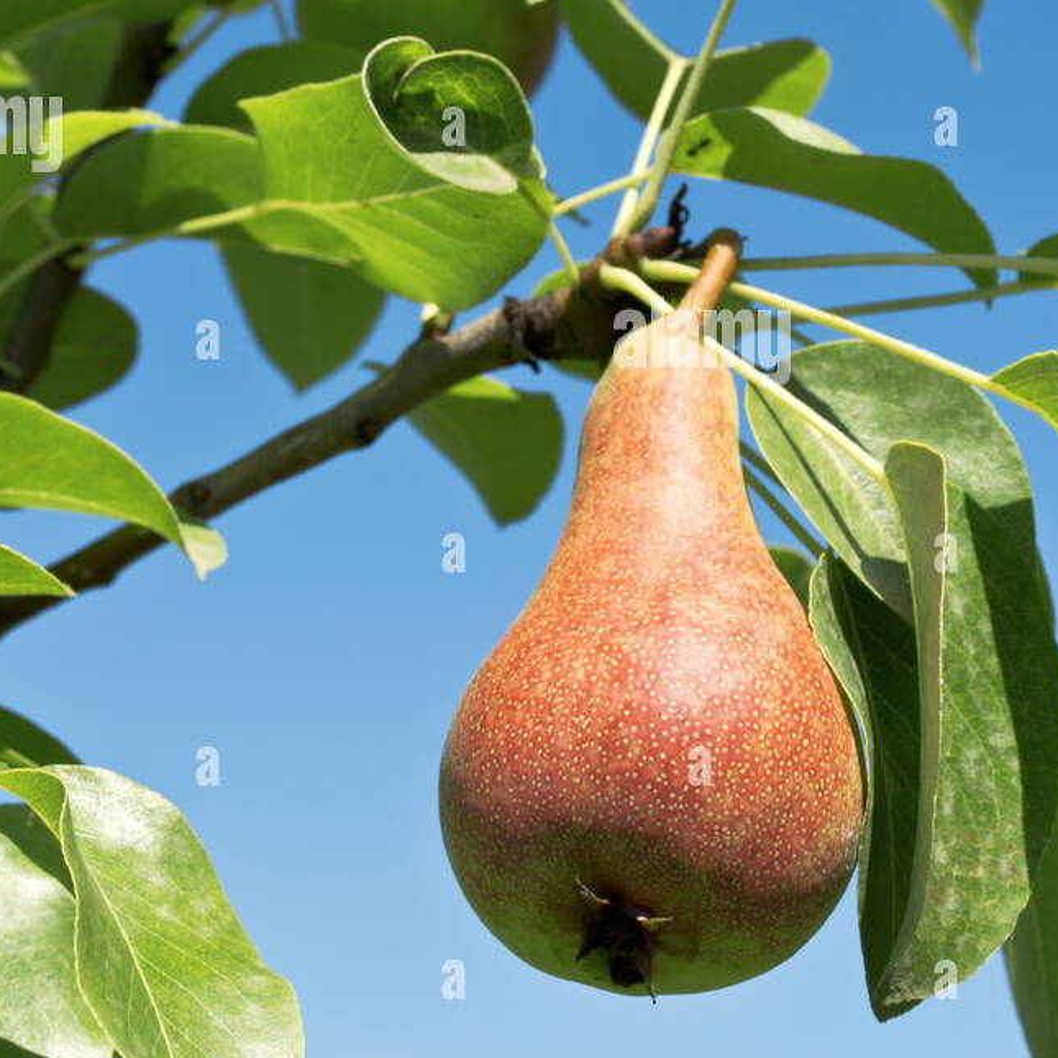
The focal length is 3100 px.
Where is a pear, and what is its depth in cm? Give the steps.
Location: (653, 709)
Edges: (645, 983), (707, 271)
Span in pixels = √((707 - 645)² + (983 - 271)²) = 715 px
Real span ≈ 9.9 cm
Distance = focal length × real span / span in pixels = 3100 × 9.9 / 715 = 42.9 cm
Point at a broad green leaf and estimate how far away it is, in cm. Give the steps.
Location: (958, 674)
Edges: (894, 355), (971, 966)
Span in pixels = √((971 - 894)² + (966 - 355)²) = 616 px
Real span ≈ 9.2 cm
Distance = focal length × real span / span in pixels = 3100 × 9.2 / 616 = 46.3 cm
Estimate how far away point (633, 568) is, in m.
0.446
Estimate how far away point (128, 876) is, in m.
0.452
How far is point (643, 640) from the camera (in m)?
0.429
